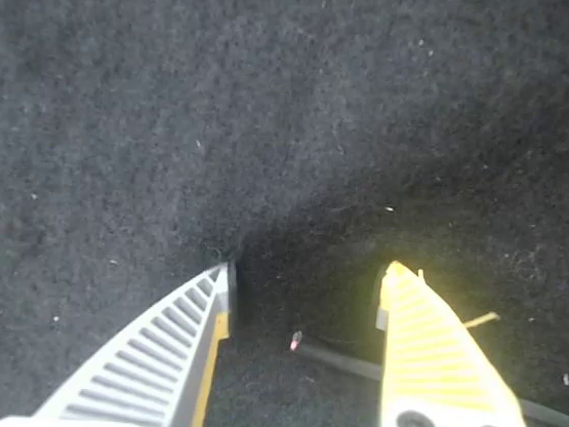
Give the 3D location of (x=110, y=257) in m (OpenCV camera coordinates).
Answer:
(-0.044, 0.011, 0.118)

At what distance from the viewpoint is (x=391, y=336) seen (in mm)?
96

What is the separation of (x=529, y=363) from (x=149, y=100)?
0.120 meters

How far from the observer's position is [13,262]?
0.118 metres

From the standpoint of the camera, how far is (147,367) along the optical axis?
3.41 inches

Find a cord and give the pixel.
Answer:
(339, 358)

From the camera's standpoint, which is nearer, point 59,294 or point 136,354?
point 136,354

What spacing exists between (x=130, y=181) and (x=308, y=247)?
47 mm

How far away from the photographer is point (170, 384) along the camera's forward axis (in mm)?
83

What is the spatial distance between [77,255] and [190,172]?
1.41 inches

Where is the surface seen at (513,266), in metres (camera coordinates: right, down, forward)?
(0.058, 0.013, 0.120)

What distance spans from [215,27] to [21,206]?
2.57 inches

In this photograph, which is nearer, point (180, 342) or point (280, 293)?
point (180, 342)

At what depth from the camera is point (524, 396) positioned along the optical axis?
0.130m

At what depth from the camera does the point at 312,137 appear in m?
0.112

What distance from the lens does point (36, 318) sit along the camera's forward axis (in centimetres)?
12.1

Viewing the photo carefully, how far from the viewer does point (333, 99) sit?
0.110m

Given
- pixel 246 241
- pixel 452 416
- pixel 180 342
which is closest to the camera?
pixel 452 416
